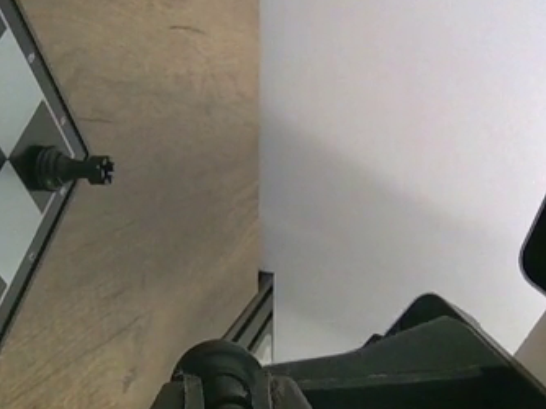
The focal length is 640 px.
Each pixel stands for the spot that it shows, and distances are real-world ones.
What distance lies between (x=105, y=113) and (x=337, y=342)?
1.584ft

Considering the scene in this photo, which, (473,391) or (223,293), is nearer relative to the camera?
(473,391)

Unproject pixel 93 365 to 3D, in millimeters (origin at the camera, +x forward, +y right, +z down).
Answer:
(326, -92, 83)

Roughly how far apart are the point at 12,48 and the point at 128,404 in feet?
0.75

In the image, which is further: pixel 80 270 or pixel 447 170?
pixel 447 170

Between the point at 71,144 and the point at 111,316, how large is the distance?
118mm

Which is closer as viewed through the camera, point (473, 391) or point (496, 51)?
point (473, 391)

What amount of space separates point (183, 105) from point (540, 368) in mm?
310

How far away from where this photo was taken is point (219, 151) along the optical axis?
0.52m

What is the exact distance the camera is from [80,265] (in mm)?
306

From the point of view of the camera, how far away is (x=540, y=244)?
165 millimetres

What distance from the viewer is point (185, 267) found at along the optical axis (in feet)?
1.49

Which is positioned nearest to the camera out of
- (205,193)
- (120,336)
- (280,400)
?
(280,400)

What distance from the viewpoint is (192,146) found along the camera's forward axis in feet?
1.49

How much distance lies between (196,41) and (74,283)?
22.2cm

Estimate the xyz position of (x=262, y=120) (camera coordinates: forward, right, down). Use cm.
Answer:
(69.5, -1.3, -9.1)

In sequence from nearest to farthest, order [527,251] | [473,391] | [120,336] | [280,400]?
[280,400], [473,391], [527,251], [120,336]

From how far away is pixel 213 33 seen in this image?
488mm

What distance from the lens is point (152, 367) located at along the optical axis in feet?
1.32

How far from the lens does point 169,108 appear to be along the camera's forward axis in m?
0.41

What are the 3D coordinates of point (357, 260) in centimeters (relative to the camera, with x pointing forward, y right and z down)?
(70.9, 9.0, 6.1)

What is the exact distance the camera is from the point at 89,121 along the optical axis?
30.6 cm

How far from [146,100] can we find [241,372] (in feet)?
0.96
